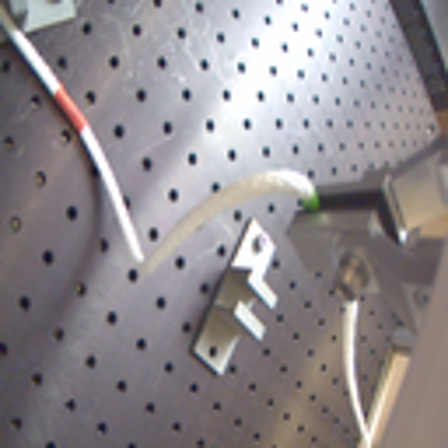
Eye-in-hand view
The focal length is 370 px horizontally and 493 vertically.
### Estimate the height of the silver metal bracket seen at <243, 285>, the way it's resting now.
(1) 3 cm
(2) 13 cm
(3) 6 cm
1

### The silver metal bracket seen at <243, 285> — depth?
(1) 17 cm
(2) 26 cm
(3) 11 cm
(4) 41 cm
2

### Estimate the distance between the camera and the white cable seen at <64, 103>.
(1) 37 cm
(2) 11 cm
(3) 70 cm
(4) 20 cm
4

